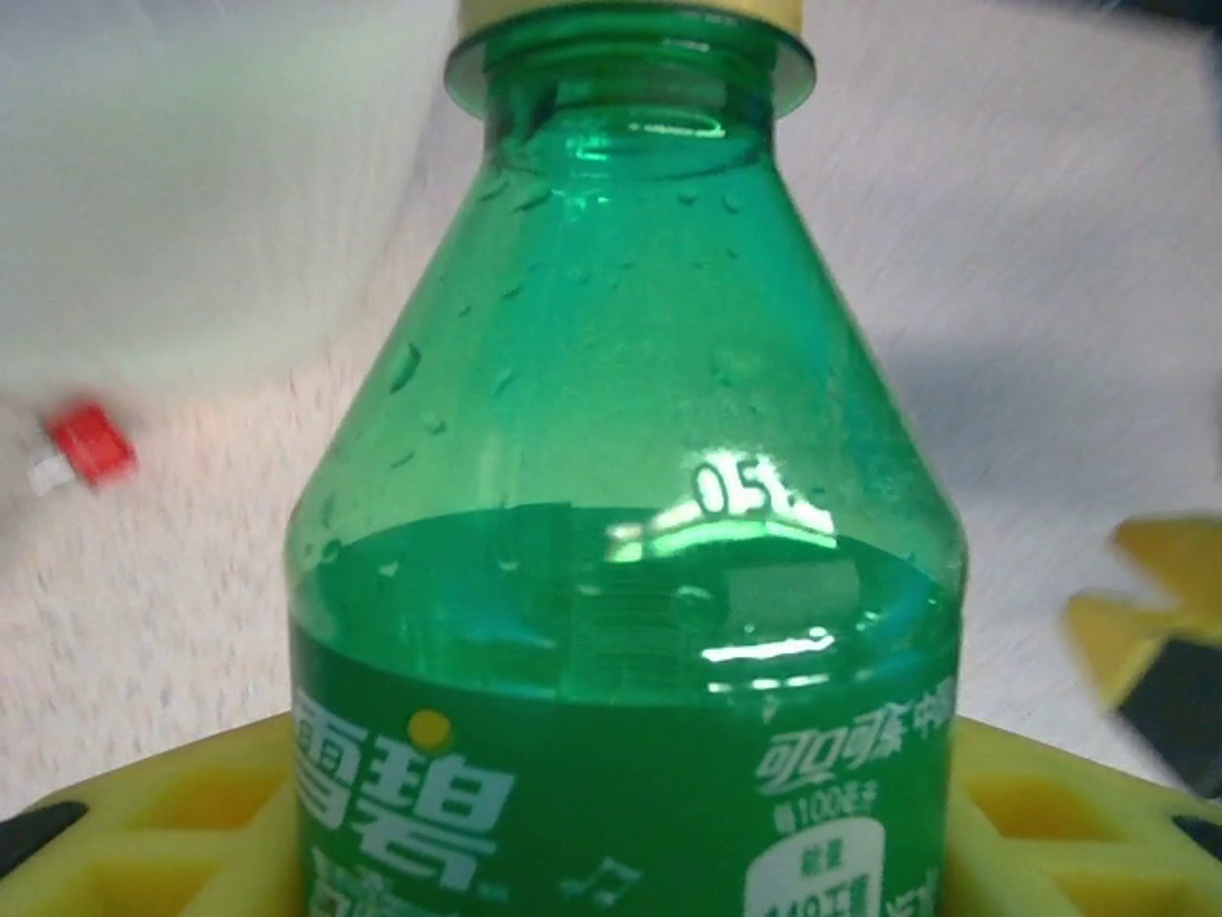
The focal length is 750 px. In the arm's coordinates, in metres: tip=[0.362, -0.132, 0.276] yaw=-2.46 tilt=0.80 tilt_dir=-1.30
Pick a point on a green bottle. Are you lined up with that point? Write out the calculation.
Green bottle: at (631, 575)
Spot straight below the gripper: (620, 730)
Offset right in the image ≈ -0.016 m
Offset up in the image ≈ 0.015 m
Image right, in the arm's axes = (cos(yaw), sin(yaw)) = (cos(-2.46), sin(-2.46)) = (-0.777, -0.630)
Image up, in the arm's axes = (-sin(yaw), cos(yaw)) = (0.630, -0.777)
Move = offset right * image right + offset up * image up = -0.016 * (-0.777, -0.630) + 0.015 * (0.630, -0.777) = (0.022, -0.002) m
Goal = tip + move = (0.362, -0.132) + (0.022, -0.002) = (0.384, -0.134) m
Length of the move = sqrt(0.022^2 + (-0.002)^2) = 0.022 m
Lined up (within 0.02 m)? 0.022 >= 0.02, so no
